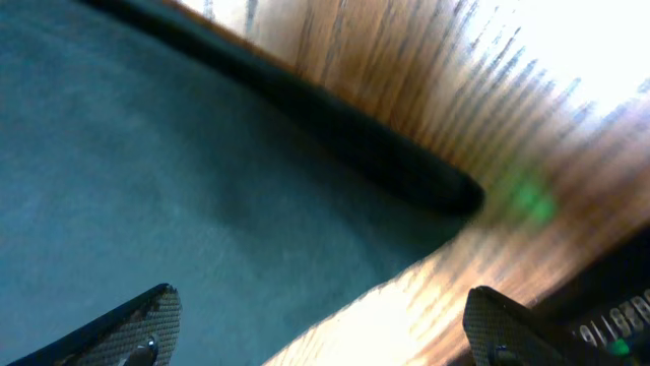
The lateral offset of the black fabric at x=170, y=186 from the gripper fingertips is 0.05 metres left.
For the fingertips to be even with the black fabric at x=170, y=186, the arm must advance 0.03 metres.
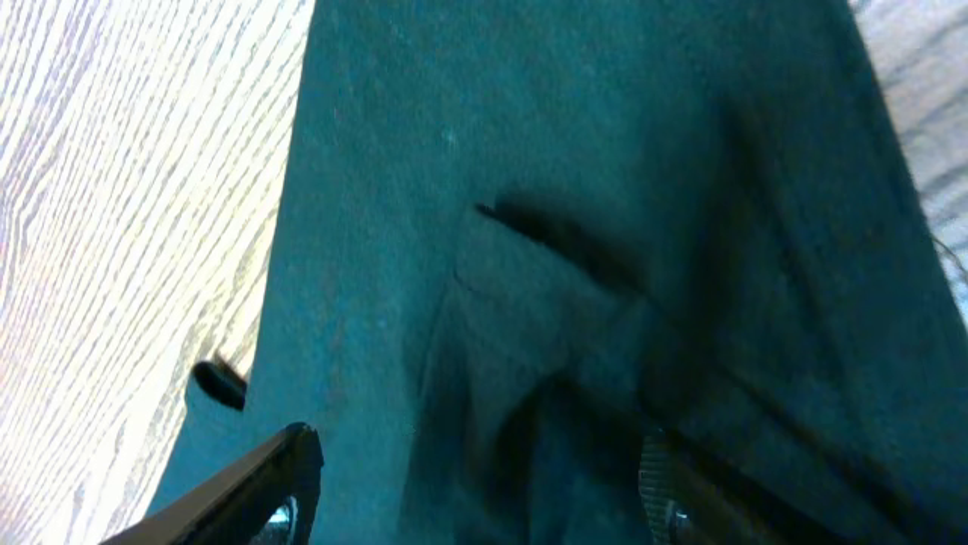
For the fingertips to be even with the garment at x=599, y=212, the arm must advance 0.03 metres.
